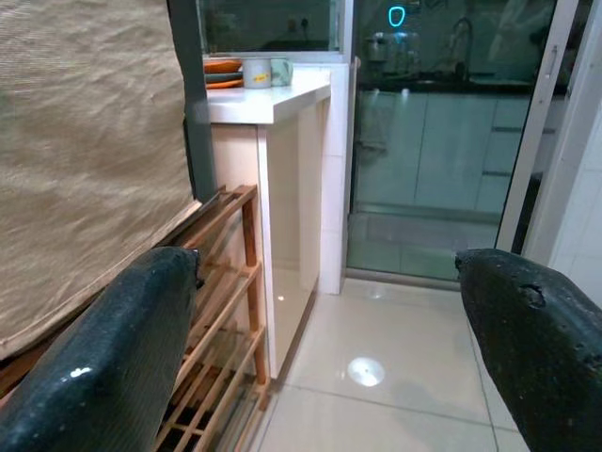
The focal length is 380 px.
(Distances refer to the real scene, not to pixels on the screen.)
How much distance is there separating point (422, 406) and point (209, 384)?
556mm

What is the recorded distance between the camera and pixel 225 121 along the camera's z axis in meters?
0.714

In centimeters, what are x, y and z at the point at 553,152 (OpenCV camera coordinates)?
(73.9, -20.5, 108.9)

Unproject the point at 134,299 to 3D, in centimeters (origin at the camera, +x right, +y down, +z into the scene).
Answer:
(-3.0, 1.4, 6.7)

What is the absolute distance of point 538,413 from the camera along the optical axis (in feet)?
0.230

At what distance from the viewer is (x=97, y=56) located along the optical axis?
0.360 metres

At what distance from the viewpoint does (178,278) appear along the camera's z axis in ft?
0.272

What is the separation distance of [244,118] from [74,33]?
0.382 m

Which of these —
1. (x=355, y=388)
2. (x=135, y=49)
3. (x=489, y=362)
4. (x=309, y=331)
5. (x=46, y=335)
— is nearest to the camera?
(x=489, y=362)

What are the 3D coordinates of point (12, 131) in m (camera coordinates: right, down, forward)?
(-0.228, -0.072, 0.293)

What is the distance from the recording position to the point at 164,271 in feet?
0.253

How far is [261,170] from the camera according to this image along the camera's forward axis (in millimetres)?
756

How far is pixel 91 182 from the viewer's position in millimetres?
370

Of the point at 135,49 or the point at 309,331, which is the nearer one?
the point at 135,49

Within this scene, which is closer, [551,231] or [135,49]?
[135,49]

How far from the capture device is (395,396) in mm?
984

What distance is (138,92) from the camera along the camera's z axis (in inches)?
16.49

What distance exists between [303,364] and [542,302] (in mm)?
1082

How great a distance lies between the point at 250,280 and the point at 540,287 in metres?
0.749

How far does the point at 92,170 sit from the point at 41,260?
0.318 feet

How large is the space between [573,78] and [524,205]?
15.05 inches

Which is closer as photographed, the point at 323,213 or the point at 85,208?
the point at 85,208

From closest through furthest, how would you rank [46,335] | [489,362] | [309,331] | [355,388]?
[489,362] → [46,335] → [355,388] → [309,331]
